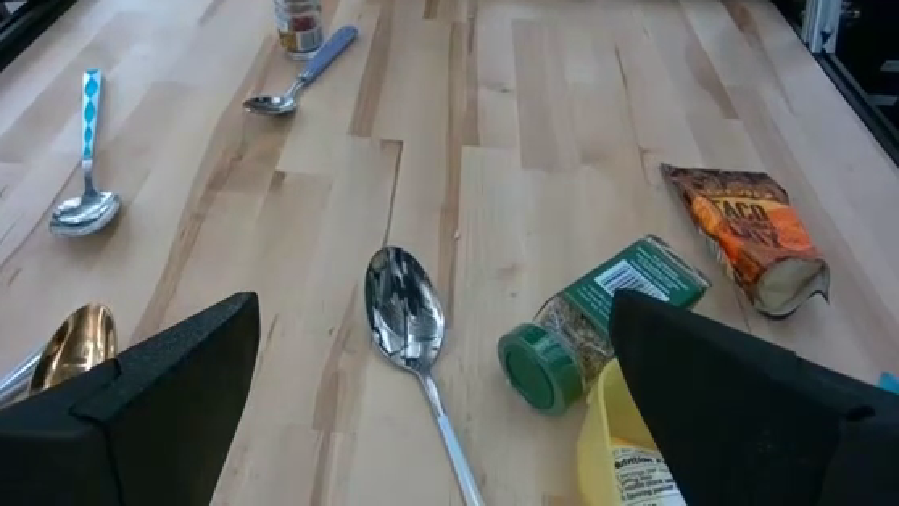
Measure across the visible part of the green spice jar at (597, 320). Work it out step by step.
Actual size ≈ 11.0 cm
Edges: (516, 387), (676, 255)
Size in pixels = sqrt((676 - 516)^2 + (387 - 255)^2) = 207 px
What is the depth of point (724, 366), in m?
0.075
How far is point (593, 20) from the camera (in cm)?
51.5
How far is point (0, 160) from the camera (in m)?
0.379
